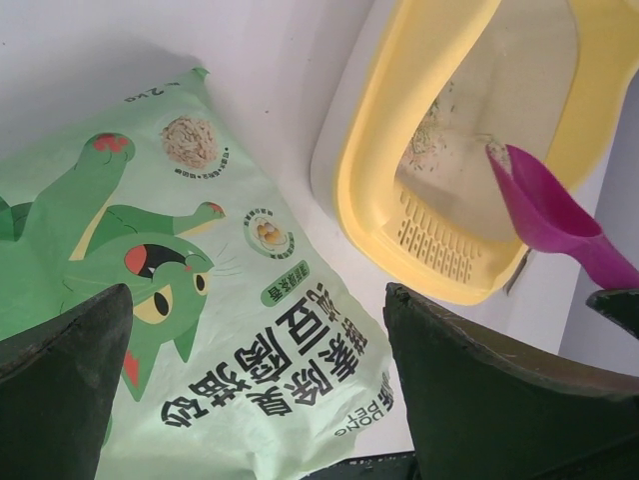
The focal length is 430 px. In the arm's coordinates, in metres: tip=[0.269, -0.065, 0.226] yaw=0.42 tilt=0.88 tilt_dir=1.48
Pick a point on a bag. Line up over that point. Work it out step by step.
Bag: at (134, 202)
Where the gripper would land: (161, 250)
Error right in the picture ~ -0.010 m
Error up in the picture ~ 0.027 m
Picture right, in the arm's axes = (cos(yaw), sin(yaw)) = (cos(0.42), sin(0.42)) = (0.913, 0.408)
Picture up, in the arm's axes = (-sin(yaw), cos(yaw)) = (-0.408, 0.913)
Move = error right * picture right + error up * picture up = -0.010 * (0.913, 0.408) + 0.027 * (-0.408, 0.913) = (-0.020, 0.021) m
New position = tip + move = (0.269, -0.065) + (-0.020, 0.021) = (0.249, -0.044) m
Distance to move = sqrt((-0.020)**2 + 0.021**2) = 0.029 m
Lined up already (within 0.02 m)? 0.029 >= 0.02, so no
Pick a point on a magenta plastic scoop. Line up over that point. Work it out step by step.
Magenta plastic scoop: at (554, 225)
Where the gripper would land: (161, 250)
Error right in the picture ~ 0.309 m
Error up in the picture ~ 0.002 m
Picture right, in the arm's axes = (cos(yaw), sin(yaw)) = (cos(0.42), sin(0.42)) = (0.913, 0.408)
Picture up, in the arm's axes = (-sin(yaw), cos(yaw)) = (-0.408, 0.913)
Move = error right * picture right + error up * picture up = 0.309 * (0.913, 0.408) + 0.002 * (-0.408, 0.913) = (0.281, 0.128) m
New position = tip + move = (0.269, -0.065) + (0.281, 0.128) = (0.550, 0.063) m
Distance to move = sqrt(0.281**2 + 0.128**2) = 0.309 m
Lined up already (within 0.02 m)? 0.309 >= 0.02, so no
